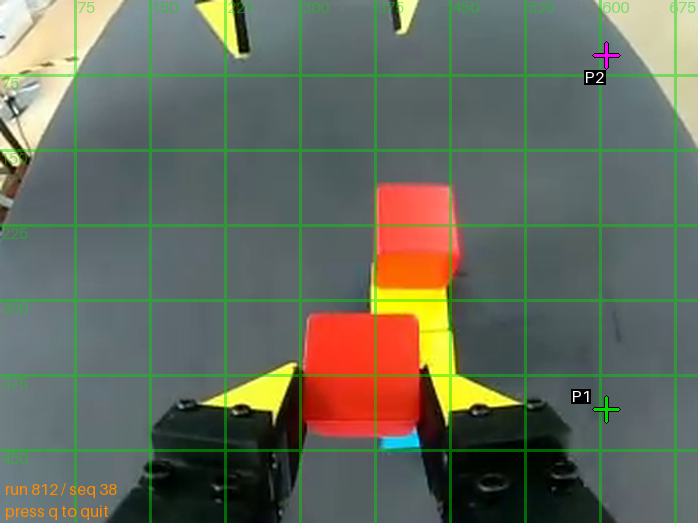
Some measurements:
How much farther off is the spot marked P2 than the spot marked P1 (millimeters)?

The offset in depth of the spot marked P2 relative to the spot marked P1 is 155 mm.

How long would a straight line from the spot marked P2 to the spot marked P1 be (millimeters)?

The Euclidean distance from the spot marked P2 to the spot marked P1 measures 388 mm.

